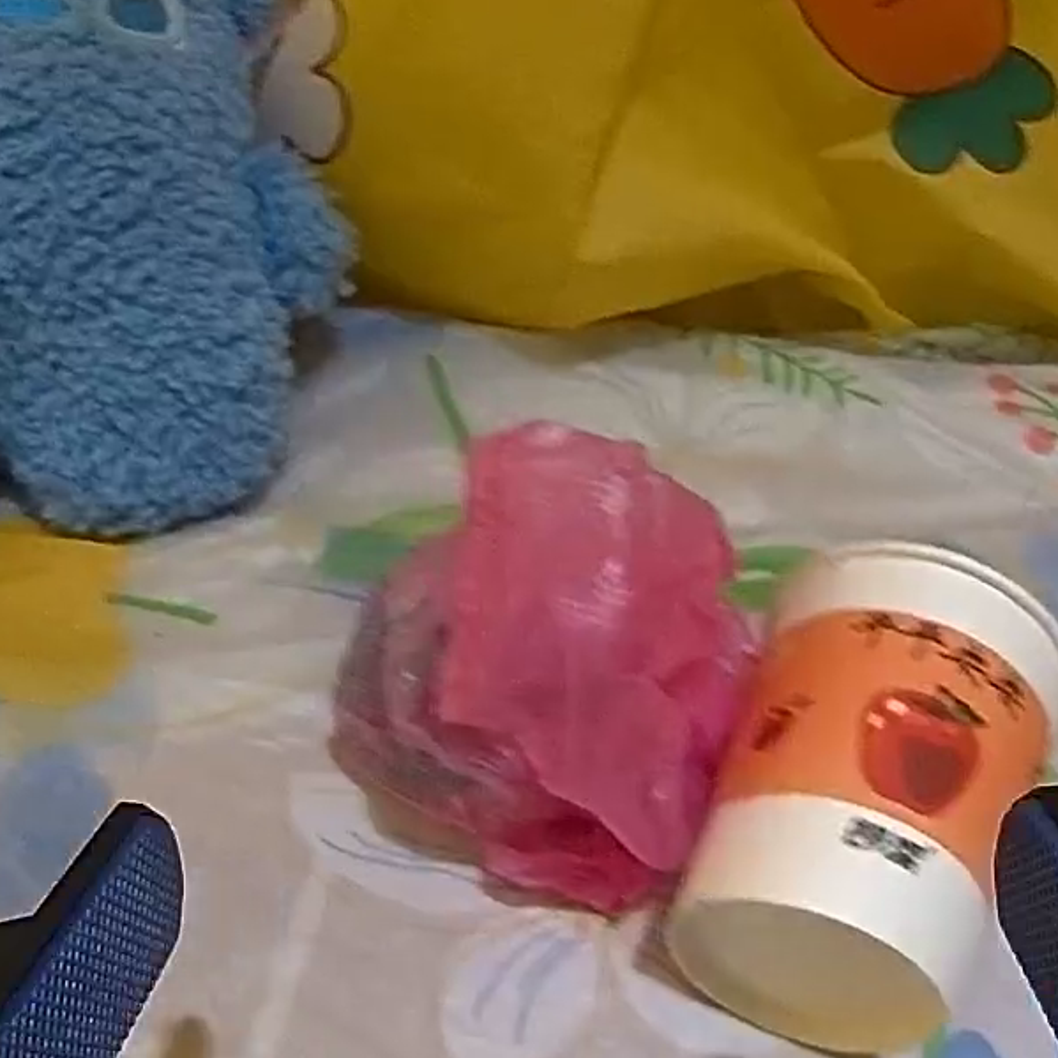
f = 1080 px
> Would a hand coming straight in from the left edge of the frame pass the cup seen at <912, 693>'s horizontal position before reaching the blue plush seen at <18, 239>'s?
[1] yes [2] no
[2]
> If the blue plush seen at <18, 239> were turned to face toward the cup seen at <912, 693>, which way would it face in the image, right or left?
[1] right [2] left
[1]
